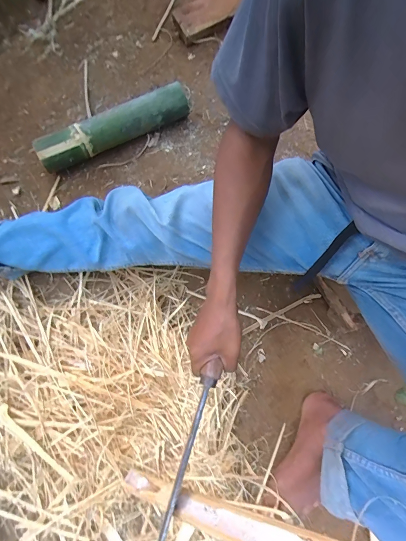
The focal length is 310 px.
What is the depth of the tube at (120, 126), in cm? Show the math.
Edges: (39, 159), (188, 97)
Actual size ~ 39.1 cm
Apparent size = sqrt((188 - 39)**2 + (159 - 97)**2) = 161 px
Distance from the camera = focal length * actual size / apparent size = 310 * 39.1 / 161 = 75.3 cm
